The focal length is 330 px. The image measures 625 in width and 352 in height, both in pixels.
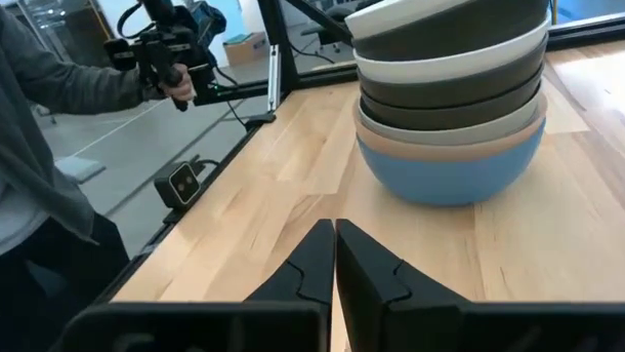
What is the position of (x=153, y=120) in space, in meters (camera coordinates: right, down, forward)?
(-1.295, -0.450, 2.677)

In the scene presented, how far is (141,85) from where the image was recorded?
0.652 metres

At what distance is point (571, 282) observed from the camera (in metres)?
0.232

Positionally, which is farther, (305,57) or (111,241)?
(305,57)

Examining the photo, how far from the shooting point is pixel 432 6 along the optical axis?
0.734 feet

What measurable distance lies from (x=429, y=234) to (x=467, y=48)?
0.155 meters

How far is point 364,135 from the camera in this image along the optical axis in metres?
0.312

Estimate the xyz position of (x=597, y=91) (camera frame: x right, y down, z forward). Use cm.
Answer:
(37.7, -11.1, 44.4)

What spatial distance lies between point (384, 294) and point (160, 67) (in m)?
0.677

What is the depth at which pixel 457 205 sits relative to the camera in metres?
0.322

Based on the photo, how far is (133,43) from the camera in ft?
1.997

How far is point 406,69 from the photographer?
24.6 centimetres

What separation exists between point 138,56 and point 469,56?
600 mm

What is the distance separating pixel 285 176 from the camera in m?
0.448

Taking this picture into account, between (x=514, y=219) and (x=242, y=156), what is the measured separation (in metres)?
0.380

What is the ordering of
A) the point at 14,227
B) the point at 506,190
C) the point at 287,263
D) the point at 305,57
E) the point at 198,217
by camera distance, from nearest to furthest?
the point at 287,263, the point at 506,190, the point at 198,217, the point at 14,227, the point at 305,57

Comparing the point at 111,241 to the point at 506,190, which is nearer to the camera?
the point at 506,190

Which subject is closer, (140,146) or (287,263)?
(287,263)

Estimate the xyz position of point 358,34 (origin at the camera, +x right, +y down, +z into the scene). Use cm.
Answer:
(3.6, -11.1, 26.2)

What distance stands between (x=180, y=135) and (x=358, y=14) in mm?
2311

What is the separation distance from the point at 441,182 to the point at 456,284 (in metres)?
0.084

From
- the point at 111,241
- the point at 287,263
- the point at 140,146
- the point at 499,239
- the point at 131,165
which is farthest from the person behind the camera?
the point at 140,146

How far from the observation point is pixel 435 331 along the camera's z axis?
4.4 cm
